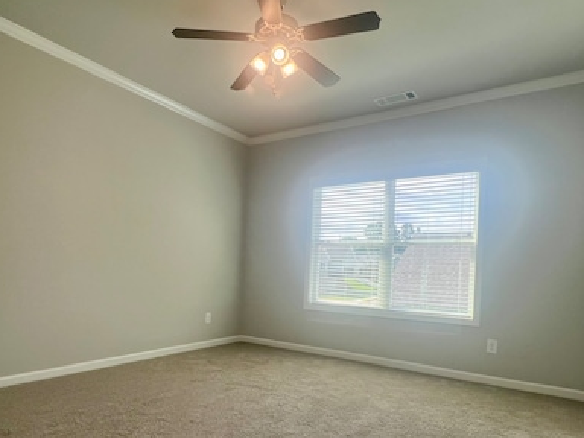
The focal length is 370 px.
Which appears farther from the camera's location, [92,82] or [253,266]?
[253,266]

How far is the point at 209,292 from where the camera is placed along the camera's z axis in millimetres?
4344

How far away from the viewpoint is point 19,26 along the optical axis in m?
2.85

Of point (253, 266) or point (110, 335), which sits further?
point (253, 266)

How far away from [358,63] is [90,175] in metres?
2.43

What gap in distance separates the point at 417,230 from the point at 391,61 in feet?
5.16

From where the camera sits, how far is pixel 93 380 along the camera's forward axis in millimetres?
2764

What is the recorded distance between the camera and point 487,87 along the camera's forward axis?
144 inches

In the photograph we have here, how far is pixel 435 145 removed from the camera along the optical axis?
3.90 m

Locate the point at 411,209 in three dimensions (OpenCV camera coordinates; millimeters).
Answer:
(1197, -58, 3941)

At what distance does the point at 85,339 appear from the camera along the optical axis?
3065mm

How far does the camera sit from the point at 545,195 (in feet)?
10.9

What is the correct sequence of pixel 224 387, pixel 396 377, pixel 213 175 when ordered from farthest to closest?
1. pixel 213 175
2. pixel 396 377
3. pixel 224 387

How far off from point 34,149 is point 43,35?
33.6 inches

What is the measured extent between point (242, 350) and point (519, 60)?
146 inches

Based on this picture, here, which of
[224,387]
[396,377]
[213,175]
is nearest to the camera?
[224,387]

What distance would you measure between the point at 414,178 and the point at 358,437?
267 centimetres

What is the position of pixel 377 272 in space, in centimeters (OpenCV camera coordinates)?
(91, 61, 403)

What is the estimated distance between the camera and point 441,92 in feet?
12.3

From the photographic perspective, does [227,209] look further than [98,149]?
Yes

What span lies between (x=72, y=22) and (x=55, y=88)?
0.58 metres

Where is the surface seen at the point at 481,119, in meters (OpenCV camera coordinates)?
(1.72, -0.87, 3.72)

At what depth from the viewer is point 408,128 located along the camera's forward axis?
13.4ft
